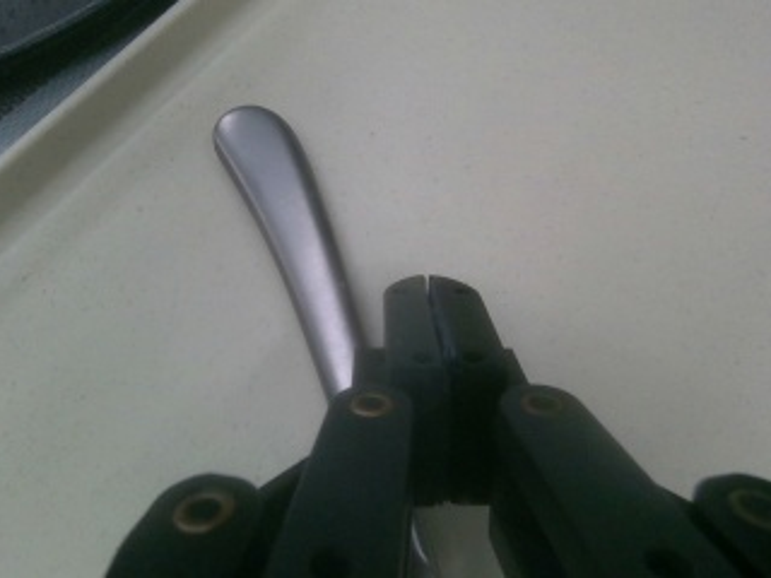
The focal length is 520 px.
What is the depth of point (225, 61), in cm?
13.6
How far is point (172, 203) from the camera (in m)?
0.124
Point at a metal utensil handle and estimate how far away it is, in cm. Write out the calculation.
Location: (290, 242)
Edges: (274, 256), (331, 231)
Size in pixels = sqrt((331 - 274)^2 + (256 - 231)^2) = 62 px
Real size: about 1.4 cm
Distance from the camera = focal length * real size / size in pixels = 520 * 1.4 / 62 = 11.7 cm
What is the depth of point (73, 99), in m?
0.119
